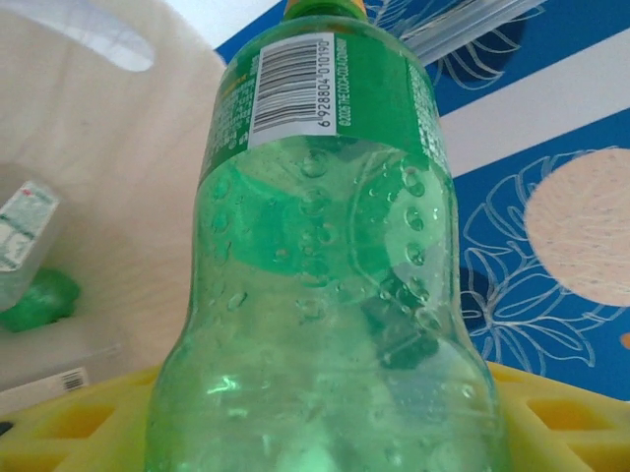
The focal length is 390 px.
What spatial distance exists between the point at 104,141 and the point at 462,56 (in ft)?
2.008

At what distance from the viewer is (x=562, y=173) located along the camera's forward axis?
2.002 ft

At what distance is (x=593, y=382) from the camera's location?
59.6cm

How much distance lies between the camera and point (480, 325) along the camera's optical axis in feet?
2.183

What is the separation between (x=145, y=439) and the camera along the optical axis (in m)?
0.068

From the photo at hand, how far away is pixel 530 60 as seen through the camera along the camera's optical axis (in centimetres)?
62.4

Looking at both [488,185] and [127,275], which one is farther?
[488,185]

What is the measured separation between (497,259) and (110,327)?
584 millimetres

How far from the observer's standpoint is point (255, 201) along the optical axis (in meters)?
0.083

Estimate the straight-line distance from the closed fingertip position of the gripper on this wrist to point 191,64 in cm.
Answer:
22.8

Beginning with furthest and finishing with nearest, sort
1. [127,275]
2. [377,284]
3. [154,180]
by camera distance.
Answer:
[127,275]
[154,180]
[377,284]

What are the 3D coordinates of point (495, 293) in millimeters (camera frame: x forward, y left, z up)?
(655, -306, -99)

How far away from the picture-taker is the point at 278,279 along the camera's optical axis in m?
0.077

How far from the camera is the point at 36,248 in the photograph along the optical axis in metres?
0.288

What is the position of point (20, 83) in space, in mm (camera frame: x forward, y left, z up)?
(232, 179, 92)

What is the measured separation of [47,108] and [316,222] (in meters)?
0.264

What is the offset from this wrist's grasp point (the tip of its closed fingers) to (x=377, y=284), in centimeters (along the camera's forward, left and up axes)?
(-1.7, -1.1, 2.5)

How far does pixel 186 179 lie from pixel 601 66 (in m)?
0.642

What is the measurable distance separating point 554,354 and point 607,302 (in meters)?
0.113

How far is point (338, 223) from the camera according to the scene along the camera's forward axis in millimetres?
79

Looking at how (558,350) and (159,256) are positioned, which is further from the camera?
(558,350)

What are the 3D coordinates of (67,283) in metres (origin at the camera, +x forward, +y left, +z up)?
(0.356, 0.231, -0.045)

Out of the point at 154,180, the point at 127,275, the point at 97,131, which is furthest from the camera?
the point at 127,275

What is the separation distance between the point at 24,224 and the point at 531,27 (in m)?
0.735

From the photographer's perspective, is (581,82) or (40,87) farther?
(581,82)

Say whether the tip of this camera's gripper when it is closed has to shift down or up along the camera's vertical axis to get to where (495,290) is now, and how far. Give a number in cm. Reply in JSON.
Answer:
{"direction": "down", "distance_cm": 5.9}

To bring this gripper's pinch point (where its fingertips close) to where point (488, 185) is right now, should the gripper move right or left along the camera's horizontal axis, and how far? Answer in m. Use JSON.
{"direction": "right", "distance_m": 0.294}
